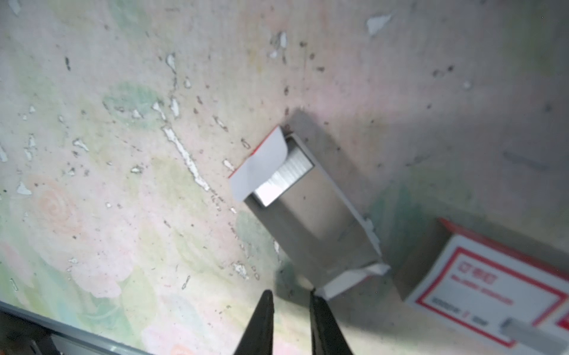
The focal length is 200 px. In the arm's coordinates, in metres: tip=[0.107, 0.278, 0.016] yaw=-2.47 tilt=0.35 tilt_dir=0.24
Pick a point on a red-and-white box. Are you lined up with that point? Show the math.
Red-and-white box: at (492, 286)
Where the gripper would land: (290, 292)
Offset right in the picture ≈ 0.068 m
Offset up in the picture ≈ 0.031 m
Picture right, in the arm's axes = (cos(yaw), sin(yaw)) = (cos(-2.47), sin(-2.47)) = (-0.783, -0.622)
Picture up, in the arm's axes = (-sin(yaw), cos(yaw)) = (0.622, -0.783)
Move = offset right × picture right + offset up × picture up = 0.068 × (-0.783, -0.622) + 0.031 × (0.622, -0.783) = (-0.034, -0.067) m
Goal = tip + move = (0.107, 0.278) + (-0.034, -0.067) = (0.073, 0.211) m
Distance to move = √((-0.034)² + (-0.067)²) = 0.075 m
Lined up (within 0.02 m)? 0.075 ≥ 0.02, so no
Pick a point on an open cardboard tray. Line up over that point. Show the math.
Open cardboard tray: at (314, 221)
Where the gripper would land: (290, 292)
Offset right in the picture ≈ 0.011 m
Offset up in the picture ≈ 0.038 m
Picture right, in the arm's axes = (cos(yaw), sin(yaw)) = (cos(-2.47), sin(-2.47)) = (-0.783, -0.622)
Picture up, in the arm's axes = (-sin(yaw), cos(yaw)) = (0.622, -0.783)
Move = offset right × picture right + offset up × picture up = 0.011 × (-0.783, -0.622) + 0.038 × (0.622, -0.783) = (0.015, -0.037) m
Goal = tip + move = (0.107, 0.278) + (0.015, -0.037) = (0.122, 0.241) m
Distance to move = √(0.015² + (-0.037)²) = 0.040 m
Lined up already (within 0.02 m)? 0.040 ≥ 0.02, so no
